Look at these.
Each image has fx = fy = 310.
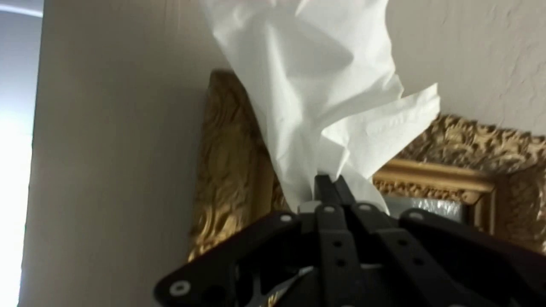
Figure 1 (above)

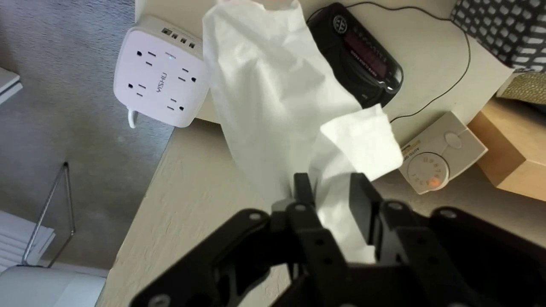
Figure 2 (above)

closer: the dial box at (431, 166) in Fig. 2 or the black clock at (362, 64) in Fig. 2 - The black clock
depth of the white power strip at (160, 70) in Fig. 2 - 33.7 cm
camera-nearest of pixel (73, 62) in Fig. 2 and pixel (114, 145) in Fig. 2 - Pixel (73, 62) in Fig. 2
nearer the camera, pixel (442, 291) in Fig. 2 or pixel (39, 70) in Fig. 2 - Pixel (442, 291) in Fig. 2
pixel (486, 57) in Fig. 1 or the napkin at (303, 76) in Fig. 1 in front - The napkin at (303, 76) in Fig. 1
